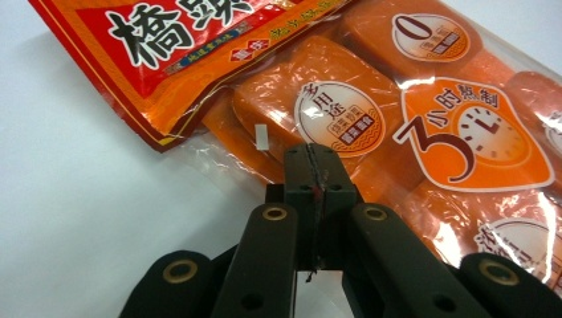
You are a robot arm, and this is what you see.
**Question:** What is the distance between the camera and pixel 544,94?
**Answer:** 13 cm

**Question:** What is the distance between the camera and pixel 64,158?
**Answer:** 12 cm

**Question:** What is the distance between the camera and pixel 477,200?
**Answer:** 10 cm

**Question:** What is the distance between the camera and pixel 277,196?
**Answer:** 8 cm

